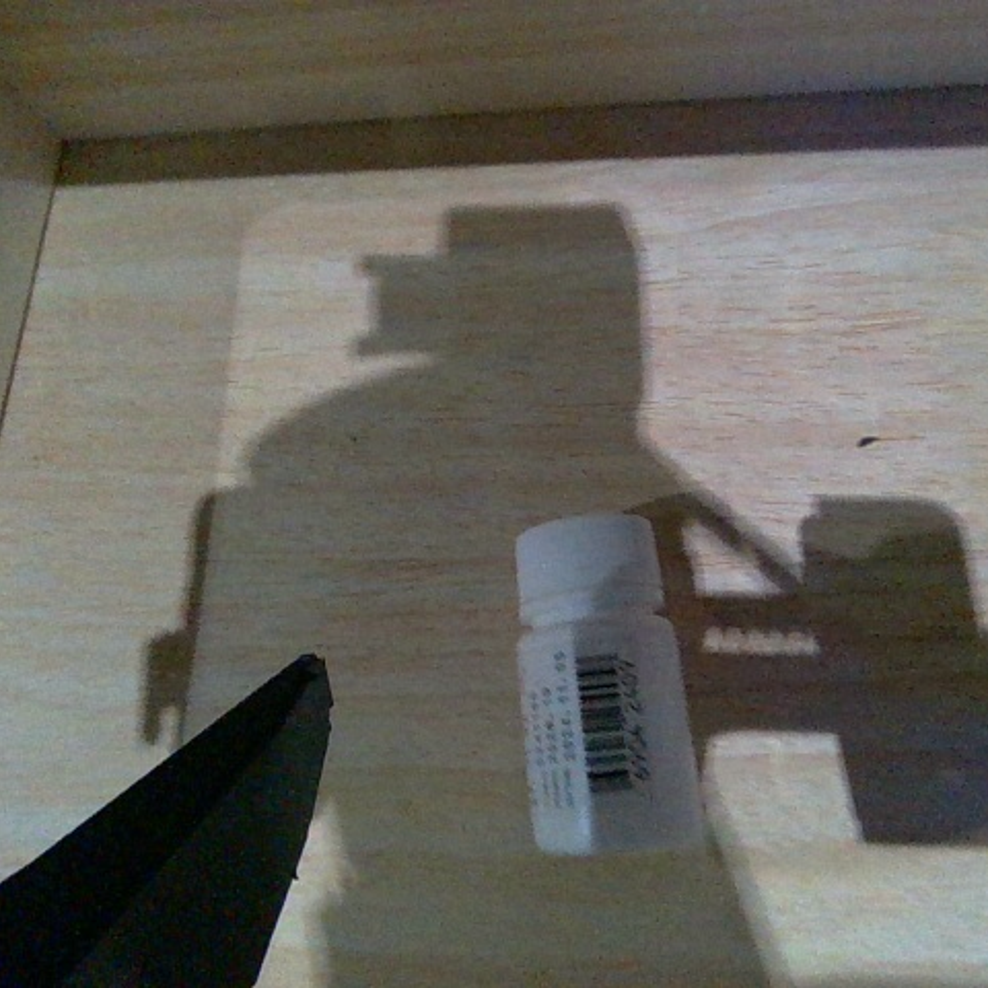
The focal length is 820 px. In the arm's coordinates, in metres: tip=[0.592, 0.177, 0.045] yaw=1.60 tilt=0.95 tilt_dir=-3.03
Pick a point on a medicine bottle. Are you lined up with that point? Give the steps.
Medicine bottle: at (602, 690)
Where the gripper would land if it went straight down: (663, 730)
Gap right in the image ≈ -0.010 m
Gap up in the image ≈ 0.006 m
Image right, in the arm's axes = (cos(yaw), sin(yaw)) = (cos(1.60), sin(1.60)) = (-0.029, 1.000)
Image up, in the arm's axes = (-sin(yaw), cos(yaw)) = (-1.000, -0.029)
Move = gap right × image right + gap up × image up = -0.010 × (-0.029, 1.000) + 0.006 × (-1.000, -0.029) = (-0.006, -0.010) m
New position = tip + move = (0.592, 0.177) + (-0.006, -0.010) = (0.586, 0.167) m
Length of the move = √((-0.006)² + (-0.010)²) = 0.012 m
Lined up (within 0.02 m)? 0.012 < 0.02, so yes
